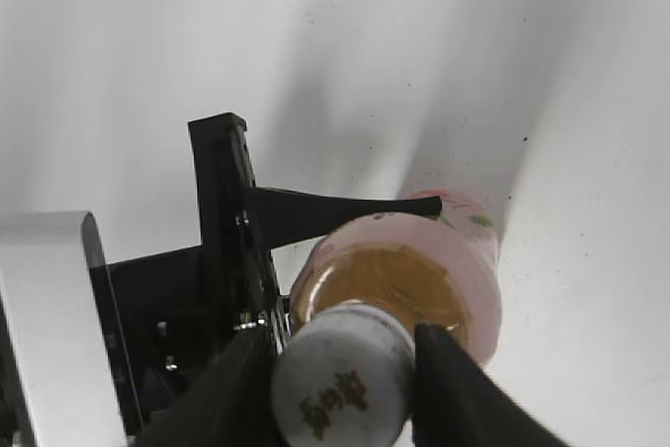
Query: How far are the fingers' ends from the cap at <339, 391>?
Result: Approximately 0.6 inches.
